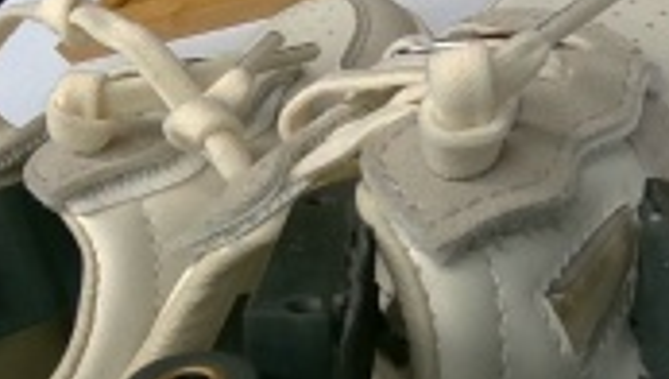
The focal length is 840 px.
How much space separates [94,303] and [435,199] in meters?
0.057

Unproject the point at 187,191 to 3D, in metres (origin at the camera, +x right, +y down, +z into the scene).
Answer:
(-0.022, 0.000, 0.132)

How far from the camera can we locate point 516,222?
0.090 metres

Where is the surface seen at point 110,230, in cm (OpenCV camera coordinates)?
(-3.2, 0.6, 12.8)

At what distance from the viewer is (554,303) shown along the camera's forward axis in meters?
0.088

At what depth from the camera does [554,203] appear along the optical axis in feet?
0.300

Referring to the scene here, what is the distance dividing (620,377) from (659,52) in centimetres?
8.2

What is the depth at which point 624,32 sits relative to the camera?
15.9 centimetres

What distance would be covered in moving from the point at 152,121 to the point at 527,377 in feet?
0.268

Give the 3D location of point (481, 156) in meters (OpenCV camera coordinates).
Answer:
(0.016, -0.004, 0.090)

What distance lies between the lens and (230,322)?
109 millimetres

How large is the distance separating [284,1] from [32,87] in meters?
0.156

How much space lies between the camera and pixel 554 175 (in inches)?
3.69

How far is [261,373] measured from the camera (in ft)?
0.237

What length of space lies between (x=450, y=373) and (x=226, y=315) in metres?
0.036

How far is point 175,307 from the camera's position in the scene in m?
0.110

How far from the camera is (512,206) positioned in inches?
3.50
